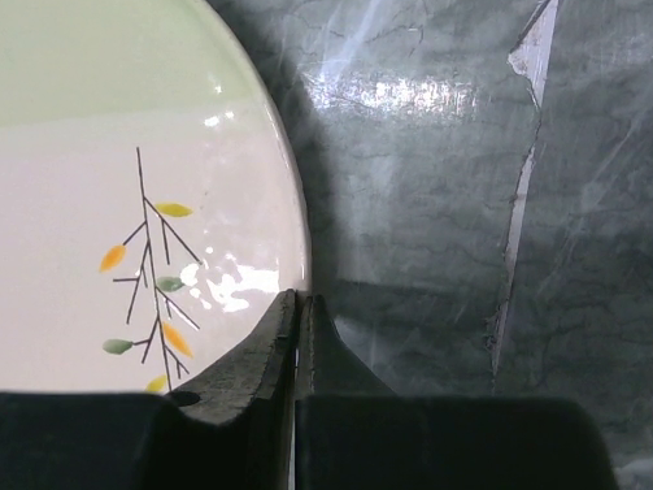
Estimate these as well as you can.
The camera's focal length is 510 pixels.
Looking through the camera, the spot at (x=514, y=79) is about 129 mm away.
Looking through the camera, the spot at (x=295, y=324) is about 120 mm away.
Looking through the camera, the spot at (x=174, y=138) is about 157 mm away.
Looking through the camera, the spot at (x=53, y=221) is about 187 mm away.
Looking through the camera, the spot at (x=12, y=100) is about 180 mm away.
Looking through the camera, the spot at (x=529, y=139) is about 131 mm away.
